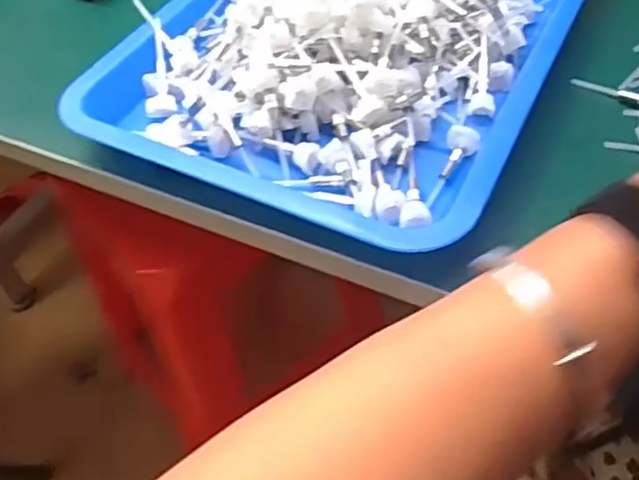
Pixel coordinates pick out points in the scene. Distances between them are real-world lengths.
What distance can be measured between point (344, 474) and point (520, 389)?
0.058m

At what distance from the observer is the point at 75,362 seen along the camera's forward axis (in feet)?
3.656

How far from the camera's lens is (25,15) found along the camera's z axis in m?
0.571

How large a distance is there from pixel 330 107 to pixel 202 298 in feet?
1.148

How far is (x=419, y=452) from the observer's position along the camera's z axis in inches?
7.88

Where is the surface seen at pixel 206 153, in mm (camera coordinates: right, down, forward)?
(-68, -53, 399)

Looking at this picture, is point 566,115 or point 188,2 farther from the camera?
point 188,2

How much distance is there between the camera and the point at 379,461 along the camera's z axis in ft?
0.648

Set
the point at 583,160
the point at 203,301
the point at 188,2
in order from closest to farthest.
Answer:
the point at 583,160 < the point at 188,2 < the point at 203,301

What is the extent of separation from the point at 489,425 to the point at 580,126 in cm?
26.0

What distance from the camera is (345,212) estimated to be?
1.177 feet

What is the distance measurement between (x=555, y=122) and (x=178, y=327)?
1.484 feet

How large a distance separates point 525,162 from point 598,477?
1.384 ft

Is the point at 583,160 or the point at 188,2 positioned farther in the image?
the point at 188,2

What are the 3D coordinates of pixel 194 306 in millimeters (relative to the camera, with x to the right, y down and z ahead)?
(-126, 66, 695)

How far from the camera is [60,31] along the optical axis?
0.576 m

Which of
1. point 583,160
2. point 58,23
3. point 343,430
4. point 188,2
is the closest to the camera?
point 343,430

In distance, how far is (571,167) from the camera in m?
0.386

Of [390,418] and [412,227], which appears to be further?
[412,227]

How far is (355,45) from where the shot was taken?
0.399 metres

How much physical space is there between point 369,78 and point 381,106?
0.063 feet

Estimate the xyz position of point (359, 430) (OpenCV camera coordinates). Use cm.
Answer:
(1.2, 5.5, 19.9)

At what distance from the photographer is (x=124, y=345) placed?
0.934 metres
